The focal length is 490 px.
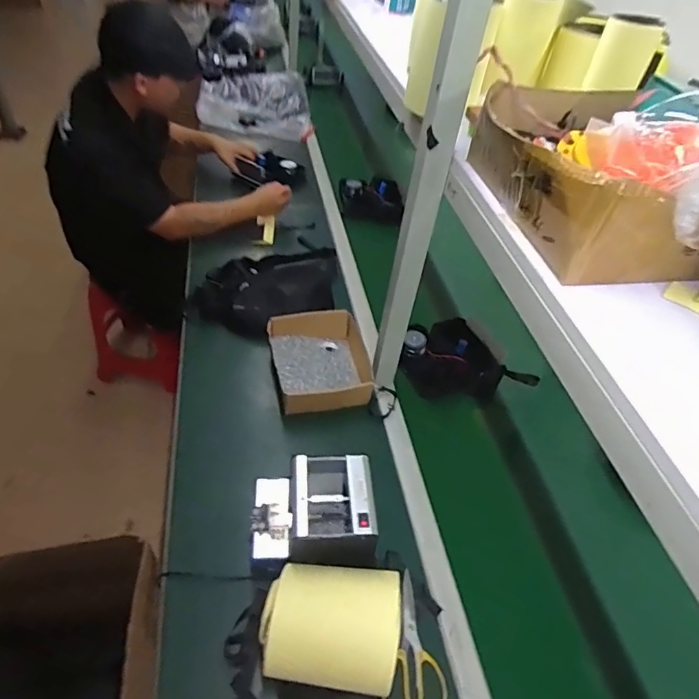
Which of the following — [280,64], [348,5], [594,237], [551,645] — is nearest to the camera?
[594,237]

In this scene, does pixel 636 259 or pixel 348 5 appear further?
pixel 348 5

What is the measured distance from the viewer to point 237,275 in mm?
1154

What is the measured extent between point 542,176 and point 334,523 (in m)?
0.57

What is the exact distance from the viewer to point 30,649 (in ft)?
2.93

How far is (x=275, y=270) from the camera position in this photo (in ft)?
4.02

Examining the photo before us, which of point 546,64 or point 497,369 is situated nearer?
point 546,64

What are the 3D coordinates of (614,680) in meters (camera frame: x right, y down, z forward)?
(0.406, 0.506, 0.775)

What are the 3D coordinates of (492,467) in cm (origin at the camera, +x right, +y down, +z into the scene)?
(27.8, 22.8, 96.5)

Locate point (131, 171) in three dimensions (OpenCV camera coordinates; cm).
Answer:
(-63.7, -52.3, 139.2)

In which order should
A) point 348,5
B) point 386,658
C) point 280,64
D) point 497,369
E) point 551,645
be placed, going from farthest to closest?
point 280,64
point 348,5
point 497,369
point 551,645
point 386,658

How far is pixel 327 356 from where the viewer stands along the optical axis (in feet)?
3.48

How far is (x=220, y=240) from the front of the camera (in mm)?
1318

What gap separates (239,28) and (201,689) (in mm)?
2642

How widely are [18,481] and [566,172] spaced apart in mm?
1106

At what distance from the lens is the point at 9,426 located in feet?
3.06

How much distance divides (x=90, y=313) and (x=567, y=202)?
5.669 ft

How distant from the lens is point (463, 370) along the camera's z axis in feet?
3.39

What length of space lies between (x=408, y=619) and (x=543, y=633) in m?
0.29

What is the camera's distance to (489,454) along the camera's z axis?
969 millimetres

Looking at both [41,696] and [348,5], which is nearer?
[41,696]

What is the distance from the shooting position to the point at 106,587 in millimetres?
937

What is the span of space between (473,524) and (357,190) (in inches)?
40.43
